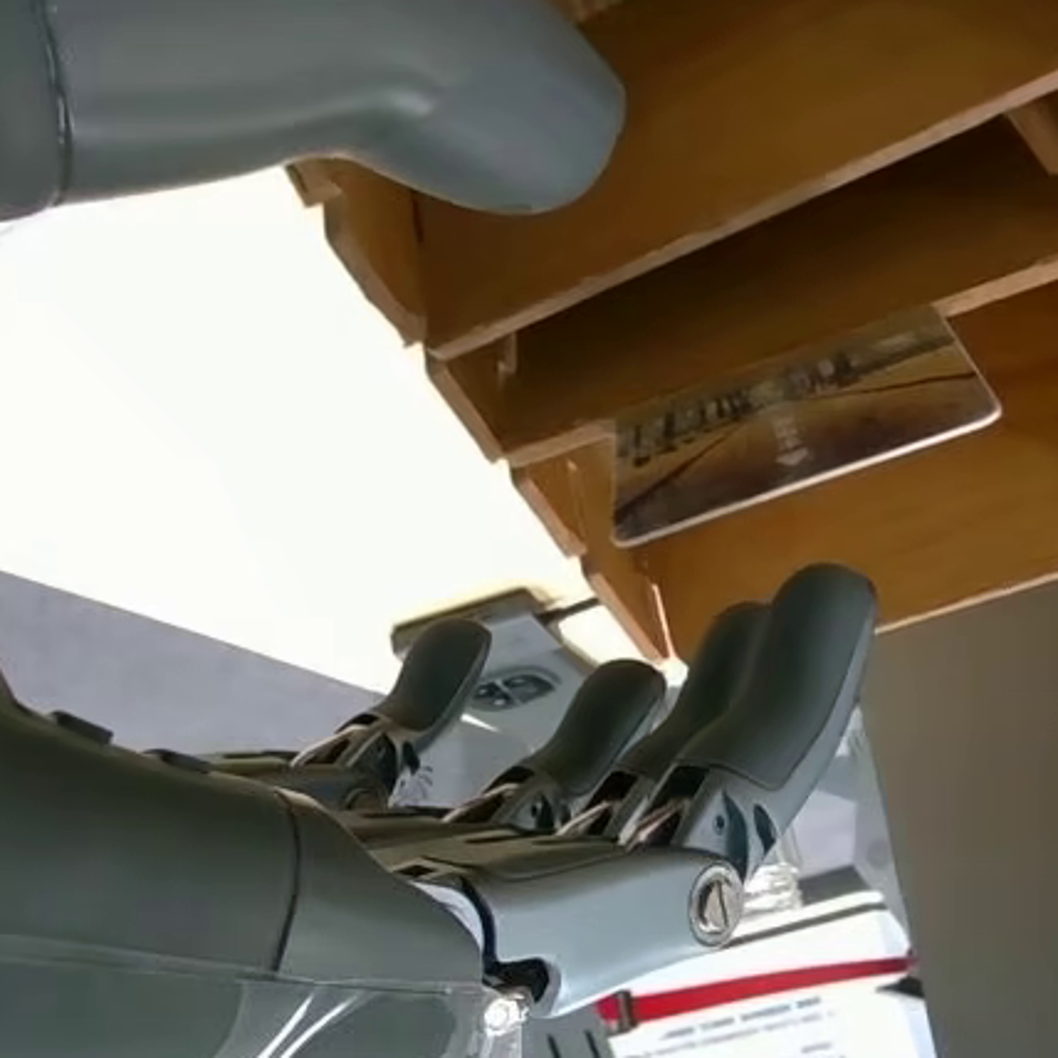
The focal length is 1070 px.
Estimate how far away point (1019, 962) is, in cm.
28.8
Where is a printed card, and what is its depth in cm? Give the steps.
Position in the image: (799, 423)
Edge pixels: (615, 481), (971, 361)
Apparent size = sqrt((971 - 615)**2 + (481 - 361)**2) = 376 px
Physical size ~ 5.2 cm
Depth = focal length * physical size / apparent size = 1070 * 5.2 / 376 = 14.8 cm
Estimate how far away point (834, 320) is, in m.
0.164
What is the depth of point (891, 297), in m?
0.162
